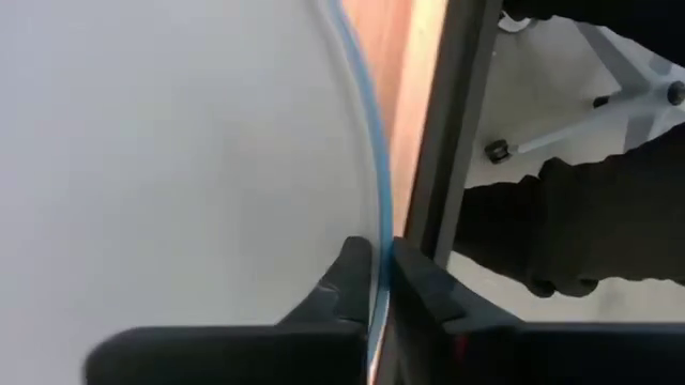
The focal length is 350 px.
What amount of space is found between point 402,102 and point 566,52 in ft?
3.463

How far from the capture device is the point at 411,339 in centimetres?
7.1

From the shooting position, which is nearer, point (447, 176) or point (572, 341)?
point (572, 341)

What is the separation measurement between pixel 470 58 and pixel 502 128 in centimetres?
91.0

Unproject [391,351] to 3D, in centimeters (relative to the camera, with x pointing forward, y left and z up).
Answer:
(11.9, -1.6, -5.3)

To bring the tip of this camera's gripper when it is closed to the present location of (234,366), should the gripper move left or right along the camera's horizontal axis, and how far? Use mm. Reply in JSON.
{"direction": "left", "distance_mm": 22}

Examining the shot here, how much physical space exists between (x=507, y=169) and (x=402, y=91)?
928 mm

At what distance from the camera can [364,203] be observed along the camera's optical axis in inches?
4.41

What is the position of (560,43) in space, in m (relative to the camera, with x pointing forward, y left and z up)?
(0.910, -0.570, 0.405)

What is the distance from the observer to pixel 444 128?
108mm

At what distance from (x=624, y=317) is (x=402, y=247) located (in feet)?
4.174

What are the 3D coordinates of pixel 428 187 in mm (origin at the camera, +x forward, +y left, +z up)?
(110, -27, 3)

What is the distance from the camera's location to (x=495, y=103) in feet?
2.977

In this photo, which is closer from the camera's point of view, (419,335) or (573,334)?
(573,334)

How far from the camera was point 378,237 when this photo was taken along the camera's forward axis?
0.109 meters

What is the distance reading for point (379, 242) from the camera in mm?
102

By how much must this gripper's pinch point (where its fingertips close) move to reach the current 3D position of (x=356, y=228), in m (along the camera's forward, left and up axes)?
(0.003, 0.006, 0.009)

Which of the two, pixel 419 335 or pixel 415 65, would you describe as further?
pixel 415 65

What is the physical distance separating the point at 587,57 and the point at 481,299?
113.6 cm

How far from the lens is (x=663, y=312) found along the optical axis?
1.034 metres

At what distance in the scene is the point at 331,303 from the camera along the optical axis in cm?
6.5

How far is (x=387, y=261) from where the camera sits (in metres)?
0.091

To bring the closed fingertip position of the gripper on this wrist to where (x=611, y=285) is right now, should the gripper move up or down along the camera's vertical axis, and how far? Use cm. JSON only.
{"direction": "down", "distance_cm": 23.8}

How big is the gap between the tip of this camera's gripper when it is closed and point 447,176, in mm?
34

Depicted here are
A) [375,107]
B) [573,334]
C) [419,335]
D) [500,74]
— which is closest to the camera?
[573,334]

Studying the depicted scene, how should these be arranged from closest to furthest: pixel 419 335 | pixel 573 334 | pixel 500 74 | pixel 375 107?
pixel 573 334
pixel 419 335
pixel 375 107
pixel 500 74
